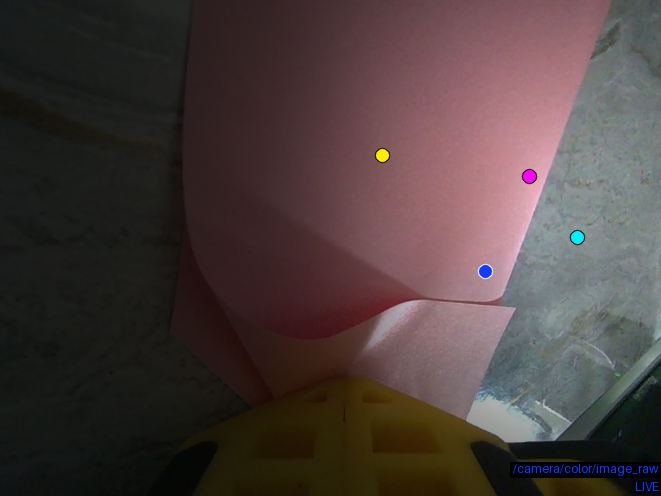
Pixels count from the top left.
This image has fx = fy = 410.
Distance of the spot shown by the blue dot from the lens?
The camera is 11.8 cm from the spot shown by the blue dot.
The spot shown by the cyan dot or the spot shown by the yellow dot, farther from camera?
The spot shown by the cyan dot, I'd say.
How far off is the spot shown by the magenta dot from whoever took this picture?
Somewhere near 11.5 cm.
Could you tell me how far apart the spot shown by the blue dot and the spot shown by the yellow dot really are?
5.7 cm or so.
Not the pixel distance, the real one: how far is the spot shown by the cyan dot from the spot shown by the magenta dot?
My estimate is 5.3 cm.
